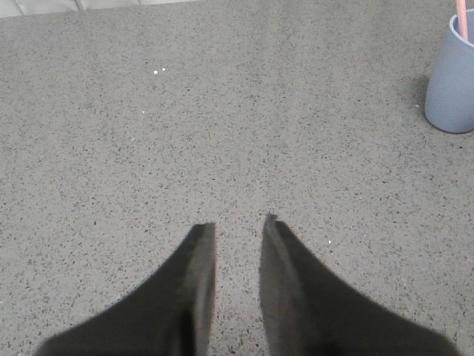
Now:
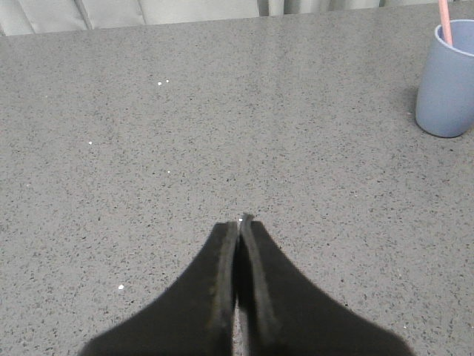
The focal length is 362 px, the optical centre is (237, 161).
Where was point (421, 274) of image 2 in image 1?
[426, 284]
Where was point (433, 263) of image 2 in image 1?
[439, 272]
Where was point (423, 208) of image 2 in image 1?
[430, 211]
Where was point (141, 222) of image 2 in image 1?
[138, 227]
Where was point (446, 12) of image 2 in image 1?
[463, 1]
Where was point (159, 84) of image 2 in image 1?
[155, 72]
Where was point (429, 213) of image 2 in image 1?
[436, 217]
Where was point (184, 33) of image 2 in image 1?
[181, 14]
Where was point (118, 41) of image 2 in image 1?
[111, 24]
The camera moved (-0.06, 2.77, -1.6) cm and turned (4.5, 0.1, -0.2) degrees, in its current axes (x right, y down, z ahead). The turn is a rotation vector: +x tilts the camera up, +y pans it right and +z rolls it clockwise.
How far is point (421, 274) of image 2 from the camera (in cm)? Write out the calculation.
Same point in image 1: (426, 284)
Lens distortion: small
With the camera's turn undone = (426, 284) rotated by (-4.5, -0.1, 0.2) degrees = (430, 317)
Shift in y = 317 - 274 = 43 px
Pixels from centre = 317 - 161 = 156 px
Depth = (focal length × move down - pixels from centre × move ahead) / shift = (362 × 2.77 - 156 × (-1.6)) / 43 = (1002.74 - (-249.6)) / 43 = 1252.34 / 43 = 29.1 cm
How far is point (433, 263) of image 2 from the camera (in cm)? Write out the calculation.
Same point in image 1: (439, 272)
Lens distortion: small
With the camera's turn undone = (439, 272) rotated by (-4.5, -0.1, 0.2) degrees = (443, 305)
Shift in y = 305 - 263 = 42 px
Pixels from centre = 305 - 161 = 144 px
Depth = (focal length × move down - pixels from centre × move ahead) / shift = (362 × 2.77 - 144 × (-1.6)) / 42 = (1002.74 - (-230.4)) / 42 = 1233.14 / 42 = 29.4 cm
